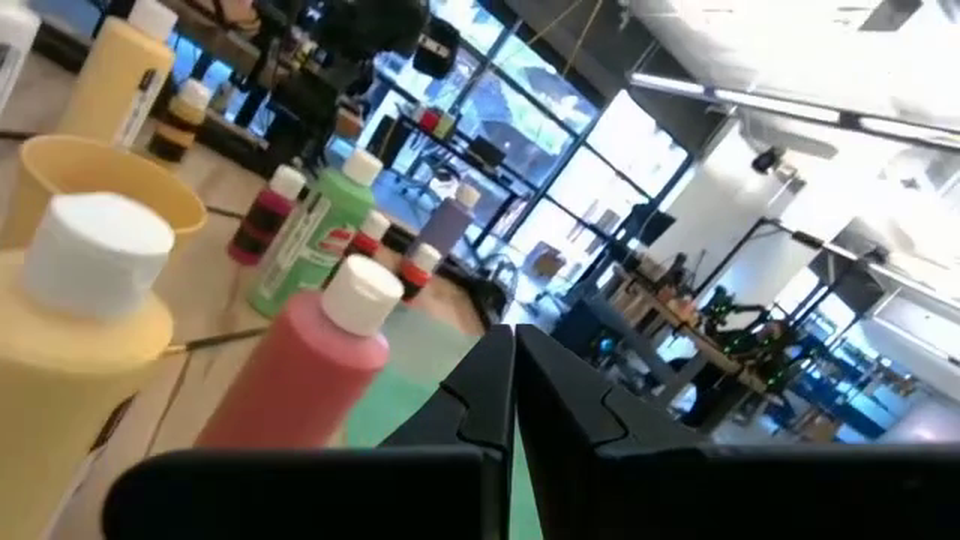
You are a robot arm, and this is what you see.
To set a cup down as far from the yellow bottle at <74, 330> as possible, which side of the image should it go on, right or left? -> right
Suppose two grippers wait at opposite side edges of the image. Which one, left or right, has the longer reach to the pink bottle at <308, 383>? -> right
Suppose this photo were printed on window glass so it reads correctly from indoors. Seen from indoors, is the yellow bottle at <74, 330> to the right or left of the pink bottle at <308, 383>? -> left
